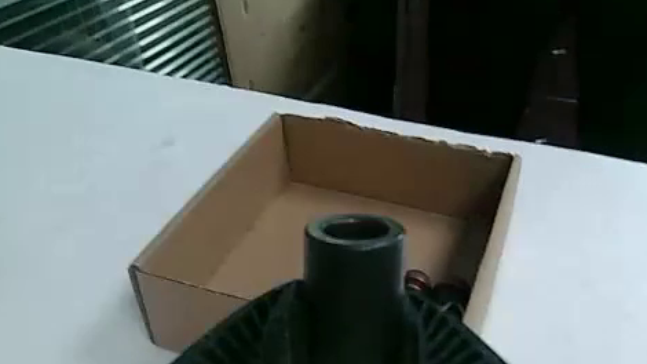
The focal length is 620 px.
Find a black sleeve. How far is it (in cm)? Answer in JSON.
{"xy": [354, 309], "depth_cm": 12.6}
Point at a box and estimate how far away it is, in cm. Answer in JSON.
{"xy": [194, 253], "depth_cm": 32.6}
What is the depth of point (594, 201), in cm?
39.3
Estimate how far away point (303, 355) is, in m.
0.13
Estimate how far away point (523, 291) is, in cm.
32.7
